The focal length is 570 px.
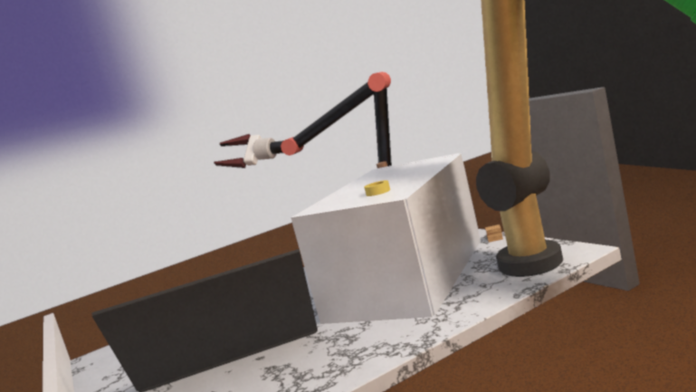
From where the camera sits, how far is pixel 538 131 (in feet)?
8.979

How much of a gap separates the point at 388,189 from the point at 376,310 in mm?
239

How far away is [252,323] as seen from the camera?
107.2 cm

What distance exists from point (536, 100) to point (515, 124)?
172.7cm

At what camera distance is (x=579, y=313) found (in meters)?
2.474

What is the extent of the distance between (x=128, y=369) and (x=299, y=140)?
888 millimetres

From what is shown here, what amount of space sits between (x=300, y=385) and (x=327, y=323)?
23.7cm

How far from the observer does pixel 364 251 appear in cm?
109.5

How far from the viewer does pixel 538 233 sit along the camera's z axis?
1151 mm

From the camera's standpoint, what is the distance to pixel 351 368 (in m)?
0.958

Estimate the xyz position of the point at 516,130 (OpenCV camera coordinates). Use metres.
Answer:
(0.326, -0.126, 1.094)

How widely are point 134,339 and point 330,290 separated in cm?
36.9

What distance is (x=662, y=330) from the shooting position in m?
2.162

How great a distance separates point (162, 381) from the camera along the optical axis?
3.563 feet

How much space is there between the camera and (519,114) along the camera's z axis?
1.084m

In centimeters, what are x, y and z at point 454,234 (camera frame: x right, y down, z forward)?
(23.7, 8.6, 126.0)

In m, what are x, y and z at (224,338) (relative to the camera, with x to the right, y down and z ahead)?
(-0.228, 0.262, 1.071)

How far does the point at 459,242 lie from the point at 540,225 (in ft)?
0.637
